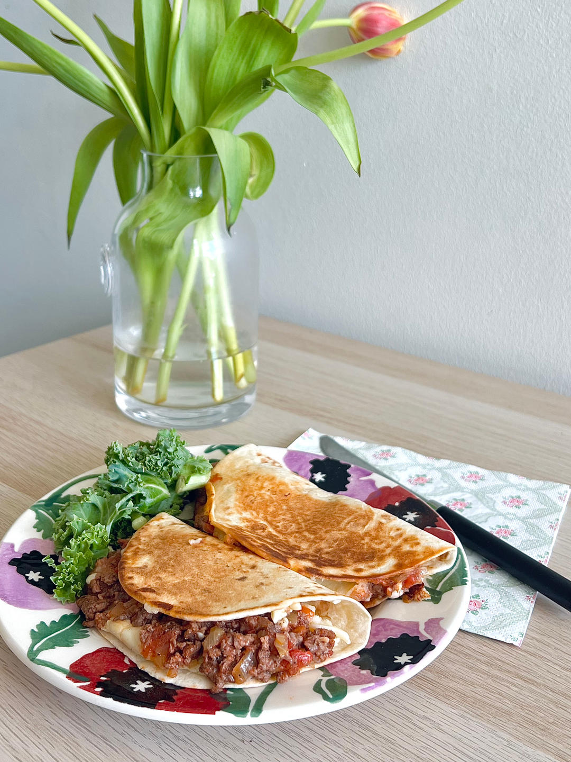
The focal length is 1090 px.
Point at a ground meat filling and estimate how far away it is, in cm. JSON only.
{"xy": [210, 638], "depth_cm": 59.2}
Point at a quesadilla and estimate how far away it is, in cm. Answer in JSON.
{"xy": [214, 611], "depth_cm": 58.5}
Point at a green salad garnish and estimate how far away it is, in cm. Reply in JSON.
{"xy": [122, 504], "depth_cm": 68.6}
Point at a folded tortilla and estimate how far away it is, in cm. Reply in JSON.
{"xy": [219, 593], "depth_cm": 60.2}
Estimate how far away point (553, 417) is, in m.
0.920
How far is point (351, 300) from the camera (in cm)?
110.0
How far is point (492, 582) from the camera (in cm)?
68.2
